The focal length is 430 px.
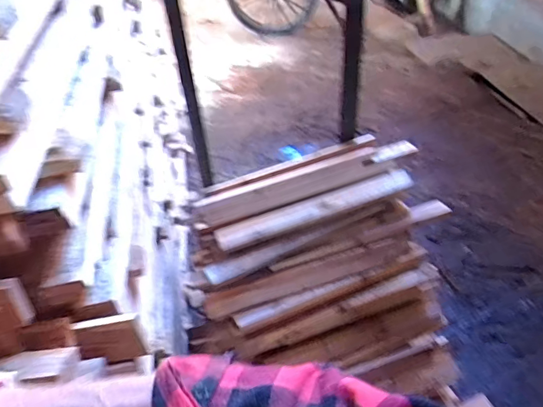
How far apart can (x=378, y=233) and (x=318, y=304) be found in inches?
9.10

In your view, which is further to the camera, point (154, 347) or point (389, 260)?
point (389, 260)

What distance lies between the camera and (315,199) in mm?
1051

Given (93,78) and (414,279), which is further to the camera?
(414,279)

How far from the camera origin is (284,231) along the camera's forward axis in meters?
1.019

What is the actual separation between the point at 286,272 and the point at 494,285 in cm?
107.6

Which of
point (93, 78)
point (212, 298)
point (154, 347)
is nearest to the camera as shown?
point (93, 78)

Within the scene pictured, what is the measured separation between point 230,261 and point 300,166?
0.319 m

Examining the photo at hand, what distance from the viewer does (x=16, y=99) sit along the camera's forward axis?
17.22 inches

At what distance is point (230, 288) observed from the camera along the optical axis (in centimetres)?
100.8

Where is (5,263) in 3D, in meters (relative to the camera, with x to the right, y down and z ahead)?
(-0.304, 0.068, 0.504)

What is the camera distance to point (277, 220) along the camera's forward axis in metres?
1.028

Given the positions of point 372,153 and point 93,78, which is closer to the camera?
point 93,78

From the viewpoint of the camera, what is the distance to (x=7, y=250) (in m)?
0.469

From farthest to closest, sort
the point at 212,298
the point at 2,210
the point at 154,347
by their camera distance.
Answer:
the point at 212,298 > the point at 154,347 > the point at 2,210

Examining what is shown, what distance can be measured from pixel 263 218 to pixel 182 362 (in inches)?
29.01

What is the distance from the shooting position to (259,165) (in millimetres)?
2344

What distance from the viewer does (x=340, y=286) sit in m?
1.039

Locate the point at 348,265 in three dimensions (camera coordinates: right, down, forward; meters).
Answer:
(0.189, 0.152, 1.046)

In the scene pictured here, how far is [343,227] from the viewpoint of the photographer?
3.422ft

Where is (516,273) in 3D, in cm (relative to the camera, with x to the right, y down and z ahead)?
(96.5, 27.7, 166.1)

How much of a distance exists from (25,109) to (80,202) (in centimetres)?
12.8

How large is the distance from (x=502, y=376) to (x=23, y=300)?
149.0 cm
